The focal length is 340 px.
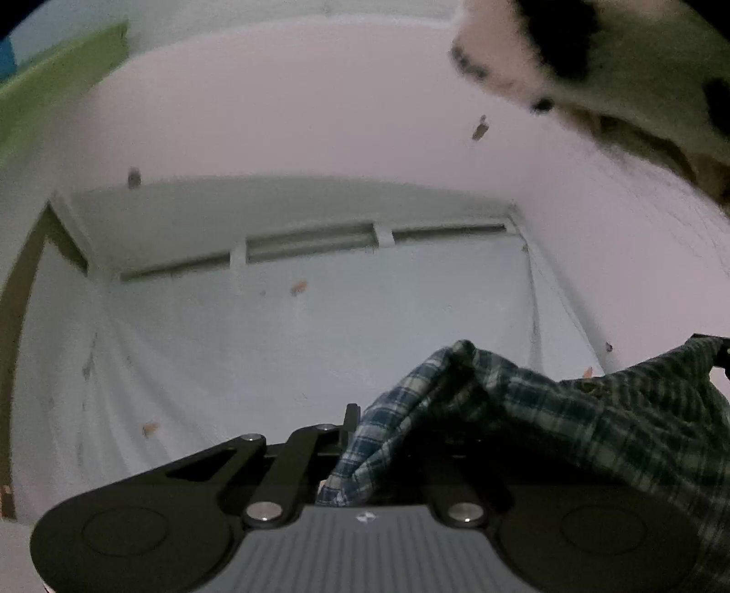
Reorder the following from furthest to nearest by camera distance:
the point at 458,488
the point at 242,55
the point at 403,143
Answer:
the point at 403,143
the point at 242,55
the point at 458,488

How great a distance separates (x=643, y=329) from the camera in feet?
2.26

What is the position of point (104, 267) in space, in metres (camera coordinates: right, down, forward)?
(-0.994, -0.217, 0.990)

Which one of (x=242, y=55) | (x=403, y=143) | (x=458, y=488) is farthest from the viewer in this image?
(x=403, y=143)

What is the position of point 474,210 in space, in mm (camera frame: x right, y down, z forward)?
(401, -427, 1185)

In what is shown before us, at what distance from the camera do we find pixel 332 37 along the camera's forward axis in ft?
2.07

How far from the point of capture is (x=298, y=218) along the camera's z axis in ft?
3.52

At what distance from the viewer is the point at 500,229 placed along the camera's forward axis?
1.17m

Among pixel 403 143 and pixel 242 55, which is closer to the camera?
pixel 242 55

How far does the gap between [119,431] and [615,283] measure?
1450 millimetres

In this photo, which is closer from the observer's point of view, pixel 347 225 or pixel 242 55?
pixel 242 55

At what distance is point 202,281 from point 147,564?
1.08 metres

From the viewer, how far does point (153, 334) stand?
878 millimetres

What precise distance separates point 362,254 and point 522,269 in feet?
1.77

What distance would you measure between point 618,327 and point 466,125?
758mm

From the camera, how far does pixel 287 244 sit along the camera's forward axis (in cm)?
108.6

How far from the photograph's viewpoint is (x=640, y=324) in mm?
697

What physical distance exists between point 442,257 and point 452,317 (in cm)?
23.9

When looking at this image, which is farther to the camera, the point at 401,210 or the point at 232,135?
the point at 401,210

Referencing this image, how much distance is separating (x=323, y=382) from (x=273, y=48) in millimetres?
877

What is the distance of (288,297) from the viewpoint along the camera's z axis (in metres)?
0.97

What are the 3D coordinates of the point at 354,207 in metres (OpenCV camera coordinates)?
(-0.043, -0.389, 1.086)

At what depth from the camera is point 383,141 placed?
91.7 centimetres
